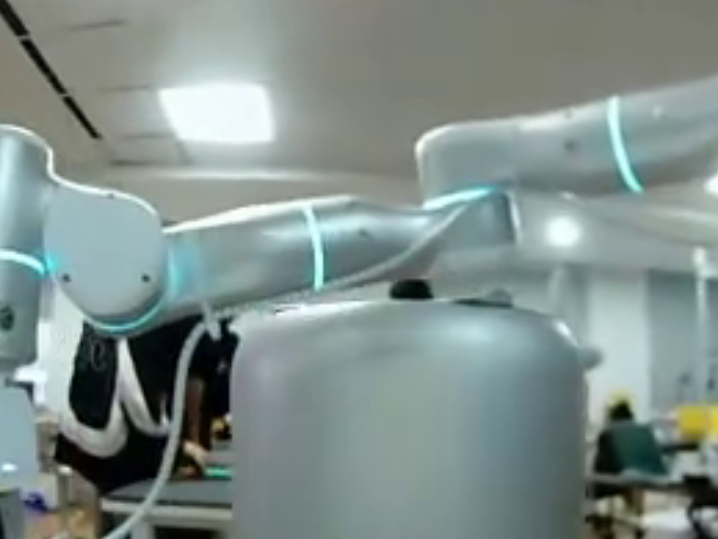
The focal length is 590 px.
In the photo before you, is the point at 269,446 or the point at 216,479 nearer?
the point at 269,446

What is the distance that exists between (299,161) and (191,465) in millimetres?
2434

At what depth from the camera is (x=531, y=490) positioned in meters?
0.066

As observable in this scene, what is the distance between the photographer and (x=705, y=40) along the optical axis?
2259 millimetres

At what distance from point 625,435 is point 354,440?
2442mm

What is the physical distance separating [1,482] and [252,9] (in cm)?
243.0

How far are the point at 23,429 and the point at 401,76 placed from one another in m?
2.802

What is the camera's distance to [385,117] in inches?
131.04

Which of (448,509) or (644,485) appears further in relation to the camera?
(644,485)

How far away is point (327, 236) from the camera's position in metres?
0.556

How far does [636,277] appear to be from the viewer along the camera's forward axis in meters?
4.993

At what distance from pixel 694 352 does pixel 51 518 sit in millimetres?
5681

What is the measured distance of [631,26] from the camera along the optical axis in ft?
7.525

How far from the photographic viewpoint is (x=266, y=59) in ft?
9.107

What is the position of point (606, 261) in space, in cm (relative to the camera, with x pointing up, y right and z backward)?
(10.8, 214.7, -480.5)

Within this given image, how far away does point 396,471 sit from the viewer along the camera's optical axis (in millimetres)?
64

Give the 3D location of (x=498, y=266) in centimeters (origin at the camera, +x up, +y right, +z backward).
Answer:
(0.4, 15.1, -62.5)

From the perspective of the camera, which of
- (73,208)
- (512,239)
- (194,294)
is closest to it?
(73,208)

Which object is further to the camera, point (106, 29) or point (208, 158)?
point (208, 158)

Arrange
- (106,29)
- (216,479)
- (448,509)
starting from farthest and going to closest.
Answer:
1. (106,29)
2. (216,479)
3. (448,509)

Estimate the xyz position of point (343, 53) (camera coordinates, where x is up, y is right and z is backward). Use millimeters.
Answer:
(1059, -91, -2739)

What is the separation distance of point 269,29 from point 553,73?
4.643 feet

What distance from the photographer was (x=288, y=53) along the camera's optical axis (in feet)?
8.971
